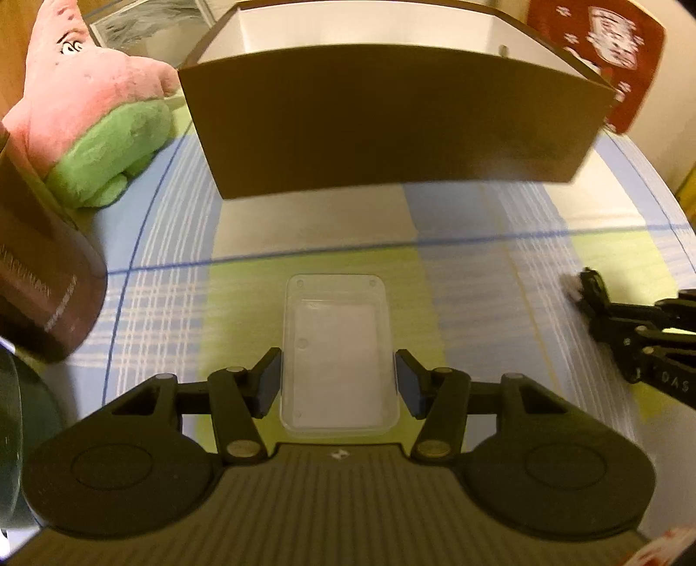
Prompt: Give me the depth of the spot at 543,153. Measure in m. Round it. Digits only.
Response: 0.23

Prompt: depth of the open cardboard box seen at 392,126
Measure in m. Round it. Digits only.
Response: 0.20

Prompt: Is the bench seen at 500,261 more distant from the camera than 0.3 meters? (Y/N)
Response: N

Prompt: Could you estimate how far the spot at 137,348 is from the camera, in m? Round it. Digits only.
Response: 0.18

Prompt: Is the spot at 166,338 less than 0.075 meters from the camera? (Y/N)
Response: N

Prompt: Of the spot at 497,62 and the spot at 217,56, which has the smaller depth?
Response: spot at 497,62

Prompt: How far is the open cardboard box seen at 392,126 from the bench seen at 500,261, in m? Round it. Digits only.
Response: 0.12

